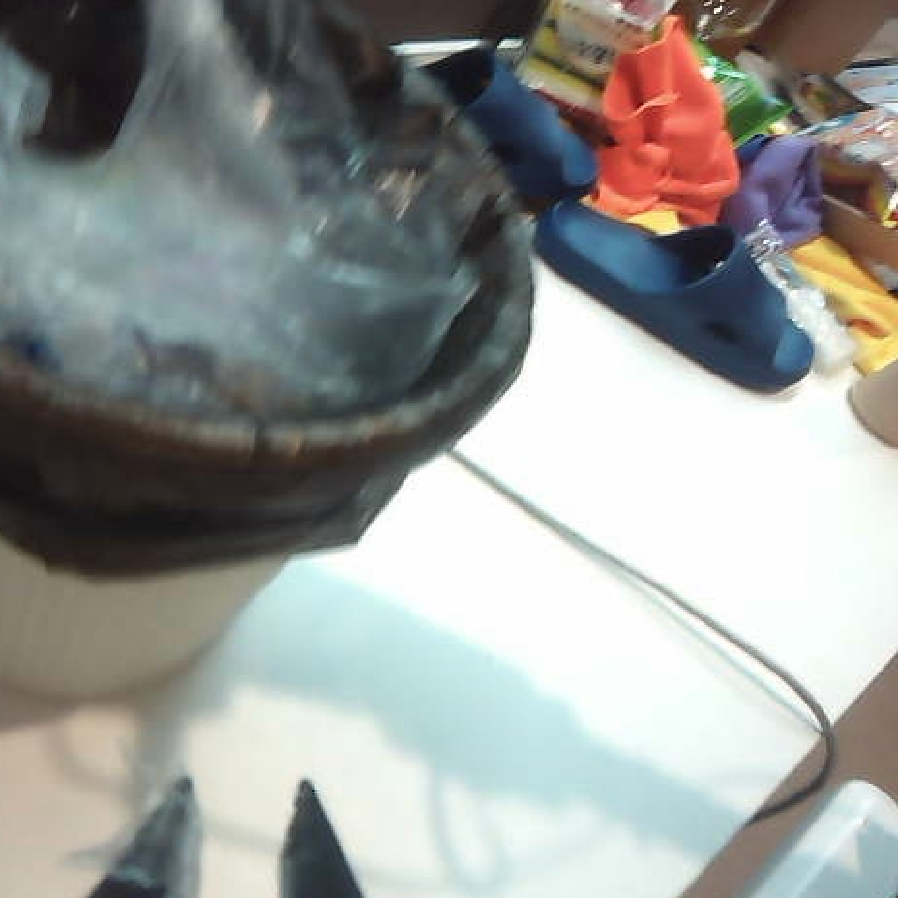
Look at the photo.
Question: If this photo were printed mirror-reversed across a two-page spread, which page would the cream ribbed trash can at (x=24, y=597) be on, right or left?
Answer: Right.

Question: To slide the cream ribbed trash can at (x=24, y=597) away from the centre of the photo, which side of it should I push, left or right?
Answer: Right.

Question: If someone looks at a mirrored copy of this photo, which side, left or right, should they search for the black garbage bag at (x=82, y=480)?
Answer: Right.

